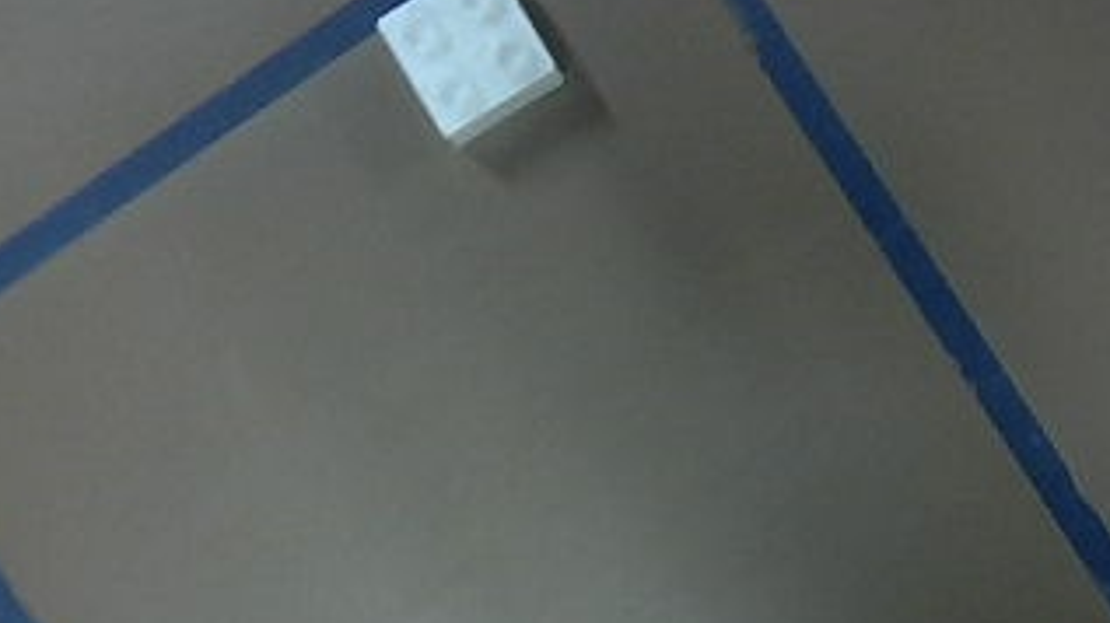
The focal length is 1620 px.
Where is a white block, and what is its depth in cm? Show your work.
Pixel: (463, 40)
Edges: (411, 86), (528, 16)
Size in the image = sqrt((528 - 411)^2 + (86 - 16)^2) = 136 px
Physical size ≈ 3.2 cm
Depth = focal length * physical size / size in the image = 1620 * 3.2 / 136 = 38.1 cm
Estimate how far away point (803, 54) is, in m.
0.406
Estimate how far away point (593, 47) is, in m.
0.404
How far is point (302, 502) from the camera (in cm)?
41.1
